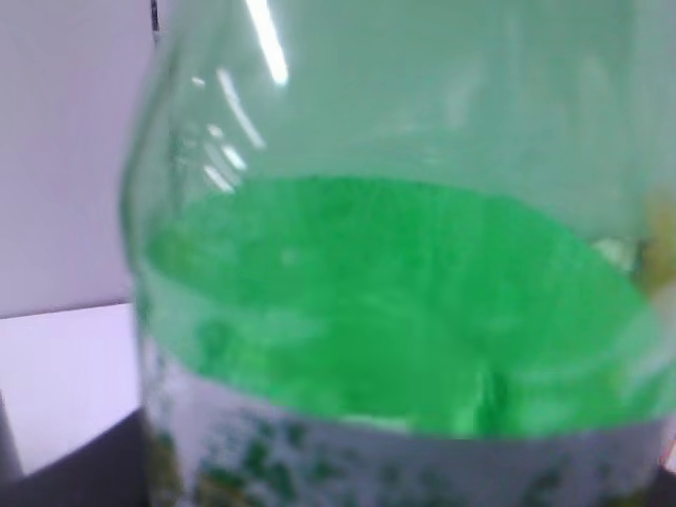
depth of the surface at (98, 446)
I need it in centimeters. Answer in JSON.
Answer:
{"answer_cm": 7.6}
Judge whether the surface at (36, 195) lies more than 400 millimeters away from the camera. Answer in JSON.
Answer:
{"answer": false}
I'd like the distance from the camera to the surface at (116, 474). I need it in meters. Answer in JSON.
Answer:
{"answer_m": 0.068}
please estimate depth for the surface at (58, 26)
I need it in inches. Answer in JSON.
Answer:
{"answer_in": 10.9}
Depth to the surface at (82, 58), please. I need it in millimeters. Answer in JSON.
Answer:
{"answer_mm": 286}
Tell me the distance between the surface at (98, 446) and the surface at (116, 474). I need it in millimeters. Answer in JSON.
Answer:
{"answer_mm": 10}
